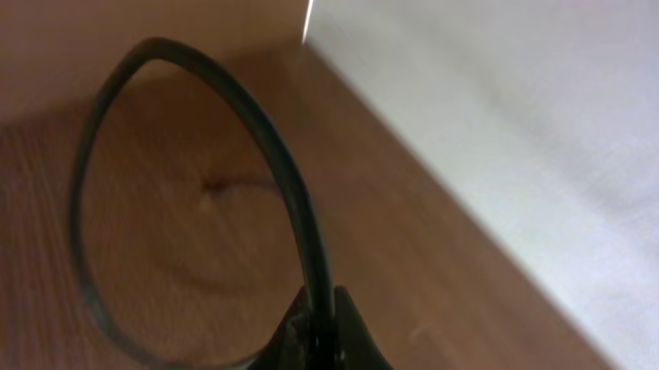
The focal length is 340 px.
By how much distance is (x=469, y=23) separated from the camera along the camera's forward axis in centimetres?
30.5

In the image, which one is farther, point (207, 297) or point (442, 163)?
point (442, 163)

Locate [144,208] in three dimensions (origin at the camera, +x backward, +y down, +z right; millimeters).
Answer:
(-318, 21, -177)

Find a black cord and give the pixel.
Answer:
(297, 200)

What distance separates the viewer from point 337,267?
13.26 inches

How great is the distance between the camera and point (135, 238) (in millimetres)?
301

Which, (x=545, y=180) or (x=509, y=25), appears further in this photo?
(x=545, y=180)

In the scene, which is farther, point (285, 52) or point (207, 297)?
point (285, 52)

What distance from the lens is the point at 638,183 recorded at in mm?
263

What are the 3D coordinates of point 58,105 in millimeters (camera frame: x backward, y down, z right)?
(-332, -81, -274)

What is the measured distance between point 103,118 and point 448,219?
405mm

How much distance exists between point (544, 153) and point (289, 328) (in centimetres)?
32.0

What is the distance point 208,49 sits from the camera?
404mm

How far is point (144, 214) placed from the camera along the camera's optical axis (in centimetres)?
31.4

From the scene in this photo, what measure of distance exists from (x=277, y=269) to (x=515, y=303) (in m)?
0.265

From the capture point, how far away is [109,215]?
30.5 centimetres

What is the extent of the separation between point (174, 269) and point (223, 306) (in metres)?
0.056

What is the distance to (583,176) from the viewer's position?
0.290 meters
